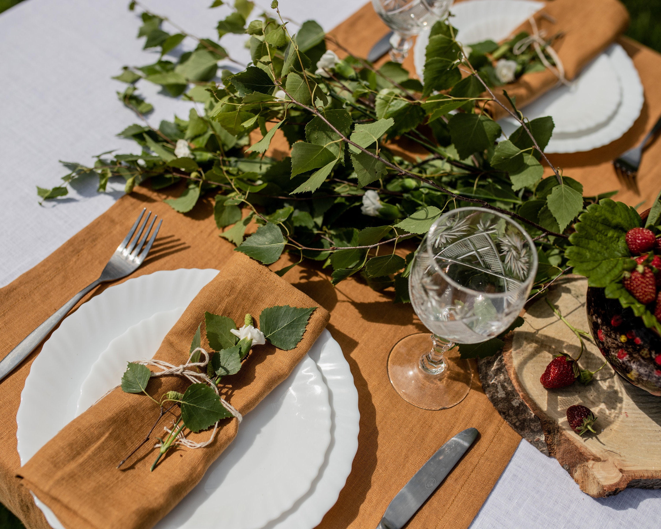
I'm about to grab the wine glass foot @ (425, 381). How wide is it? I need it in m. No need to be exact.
about 0.07 metres
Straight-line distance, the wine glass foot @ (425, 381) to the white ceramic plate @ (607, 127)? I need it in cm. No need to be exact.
about 32 centimetres
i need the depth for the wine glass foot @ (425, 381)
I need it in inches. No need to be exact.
about 18 inches
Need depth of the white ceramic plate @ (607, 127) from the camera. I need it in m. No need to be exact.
about 0.57 metres
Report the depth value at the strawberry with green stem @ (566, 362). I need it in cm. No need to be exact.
about 42 centimetres
